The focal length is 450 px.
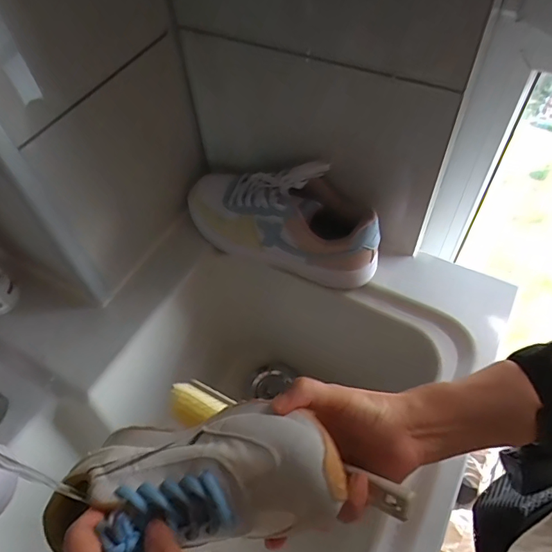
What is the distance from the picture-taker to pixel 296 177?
0.492 m

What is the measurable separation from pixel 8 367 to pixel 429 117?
20.51 inches

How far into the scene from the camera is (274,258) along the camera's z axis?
20.85 inches

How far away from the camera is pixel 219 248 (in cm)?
55.8

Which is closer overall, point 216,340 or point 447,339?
point 447,339

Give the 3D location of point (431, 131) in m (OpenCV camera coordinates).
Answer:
(0.156, -0.144, 0.451)

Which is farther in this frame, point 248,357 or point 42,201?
point 248,357

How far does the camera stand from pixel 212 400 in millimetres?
401

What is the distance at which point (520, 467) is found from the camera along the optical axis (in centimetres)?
34.6

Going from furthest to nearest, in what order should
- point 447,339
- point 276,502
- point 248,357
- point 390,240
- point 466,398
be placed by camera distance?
point 248,357
point 390,240
point 447,339
point 466,398
point 276,502

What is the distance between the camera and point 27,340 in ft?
1.630

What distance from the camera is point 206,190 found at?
555mm

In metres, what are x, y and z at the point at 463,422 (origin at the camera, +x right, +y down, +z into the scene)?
(0.137, 0.107, 0.330)

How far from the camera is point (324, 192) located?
1.632ft

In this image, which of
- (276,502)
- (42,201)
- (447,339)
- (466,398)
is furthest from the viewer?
(447,339)

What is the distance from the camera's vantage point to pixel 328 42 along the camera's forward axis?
1.256 feet

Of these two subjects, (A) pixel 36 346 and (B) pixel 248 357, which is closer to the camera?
(A) pixel 36 346

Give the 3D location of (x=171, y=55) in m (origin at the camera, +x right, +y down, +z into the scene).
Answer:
(-0.110, -0.232, 0.474)

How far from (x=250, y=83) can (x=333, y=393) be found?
34.0 cm

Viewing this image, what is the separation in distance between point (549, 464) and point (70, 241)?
1.493ft

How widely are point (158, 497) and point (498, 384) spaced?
0.254 m

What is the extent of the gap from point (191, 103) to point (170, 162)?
0.073 meters

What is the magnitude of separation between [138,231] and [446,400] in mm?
380
